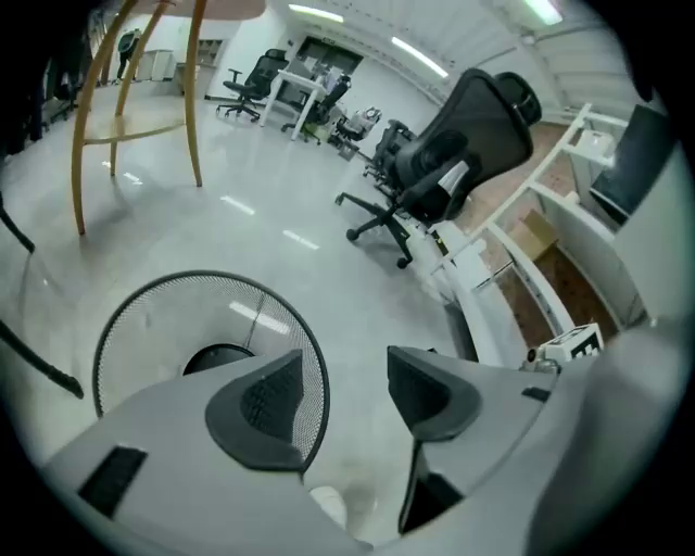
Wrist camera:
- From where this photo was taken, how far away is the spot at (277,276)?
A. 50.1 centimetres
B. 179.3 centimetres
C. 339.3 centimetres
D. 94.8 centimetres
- A
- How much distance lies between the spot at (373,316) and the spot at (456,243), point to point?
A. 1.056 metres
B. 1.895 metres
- B
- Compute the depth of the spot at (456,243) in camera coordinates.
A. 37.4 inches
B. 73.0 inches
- B
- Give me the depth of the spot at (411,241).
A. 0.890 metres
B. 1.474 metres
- B
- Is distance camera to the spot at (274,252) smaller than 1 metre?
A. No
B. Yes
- B
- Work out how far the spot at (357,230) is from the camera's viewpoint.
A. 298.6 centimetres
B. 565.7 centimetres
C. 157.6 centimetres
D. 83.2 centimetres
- D
